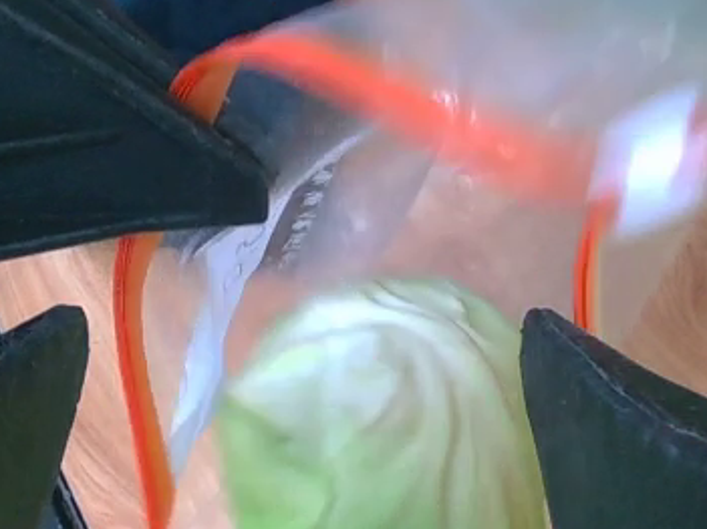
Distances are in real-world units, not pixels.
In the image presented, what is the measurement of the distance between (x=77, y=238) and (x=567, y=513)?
10.8cm

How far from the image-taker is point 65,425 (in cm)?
13.9

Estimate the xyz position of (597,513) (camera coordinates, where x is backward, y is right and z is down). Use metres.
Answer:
(-0.110, 0.034, 0.034)

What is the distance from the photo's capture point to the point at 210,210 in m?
0.167

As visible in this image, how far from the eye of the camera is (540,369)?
13.8cm

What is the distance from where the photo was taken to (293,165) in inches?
6.74

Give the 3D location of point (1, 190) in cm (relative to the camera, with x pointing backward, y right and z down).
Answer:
(-15.7, -7.2, -1.5)

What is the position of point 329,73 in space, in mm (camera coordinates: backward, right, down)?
(-148, -5, -37)

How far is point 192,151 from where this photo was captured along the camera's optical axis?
6.21 inches

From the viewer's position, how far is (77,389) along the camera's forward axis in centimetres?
14.8

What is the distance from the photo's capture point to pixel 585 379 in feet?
0.374

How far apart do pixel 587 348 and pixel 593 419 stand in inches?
0.53

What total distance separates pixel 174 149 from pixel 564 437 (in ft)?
0.300

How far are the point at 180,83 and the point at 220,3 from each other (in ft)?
1.116

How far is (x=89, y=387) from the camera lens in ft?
1.647

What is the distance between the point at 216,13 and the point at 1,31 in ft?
1.155

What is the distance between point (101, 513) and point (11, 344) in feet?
1.269

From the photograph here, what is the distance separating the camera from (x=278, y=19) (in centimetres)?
48.5
